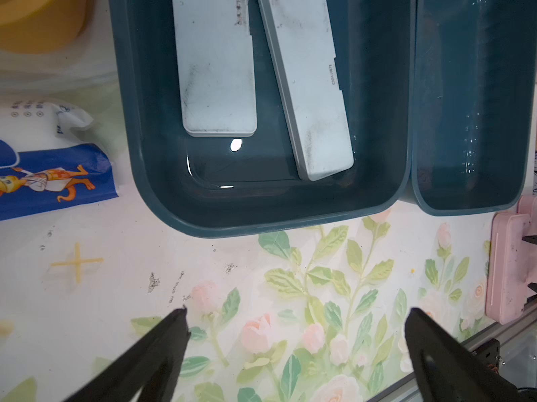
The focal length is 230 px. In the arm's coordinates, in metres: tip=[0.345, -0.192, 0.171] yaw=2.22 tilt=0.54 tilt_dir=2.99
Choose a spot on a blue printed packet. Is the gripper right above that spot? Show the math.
Blue printed packet: pixel (47, 177)
Where the gripper would land: (239, 230)
Offset right in the image ≈ -0.137 m
Offset up in the image ≈ 0.055 m
Image right, in the arm's axes = (cos(yaw), sin(yaw)) = (cos(2.22), sin(2.22)) = (-0.605, 0.797)
Image up, in the arm's axes = (-sin(yaw), cos(yaw)) = (-0.797, -0.605)
Move = offset right · image right + offset up · image up = -0.137 · (-0.605, 0.797) + 0.055 · (-0.797, -0.605) = (0.039, -0.142) m
Goal = tip + move = (0.345, -0.192) + (0.039, -0.142) = (0.384, -0.334) m
Length of the move = √(0.039² + (-0.142)²) = 0.147 m
Lined up (within 0.02 m)? 0.147 ≥ 0.02, so no
